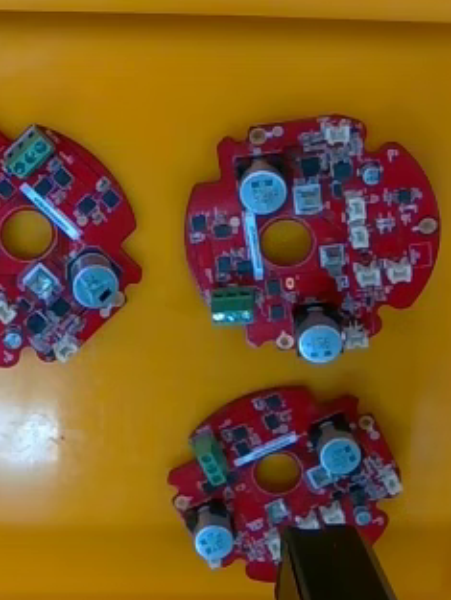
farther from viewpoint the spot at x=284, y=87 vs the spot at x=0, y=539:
spot at x=0, y=539
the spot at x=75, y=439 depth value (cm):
32
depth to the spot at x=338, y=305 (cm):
30
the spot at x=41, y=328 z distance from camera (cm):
28
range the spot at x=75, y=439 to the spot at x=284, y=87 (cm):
17
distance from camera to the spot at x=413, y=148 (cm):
28
